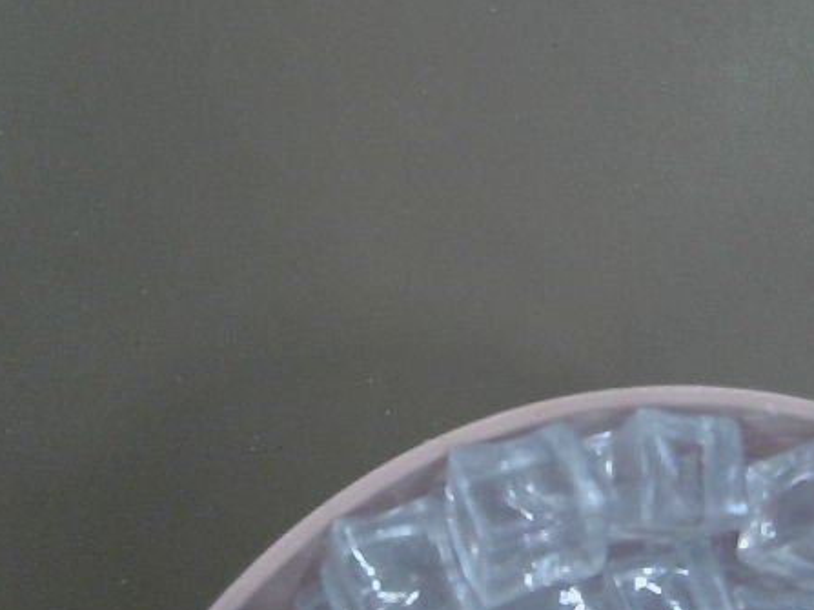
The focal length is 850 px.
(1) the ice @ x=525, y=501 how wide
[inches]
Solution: About 1.0in.
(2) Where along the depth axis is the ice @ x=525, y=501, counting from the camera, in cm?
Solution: Estimated at 14.3cm.
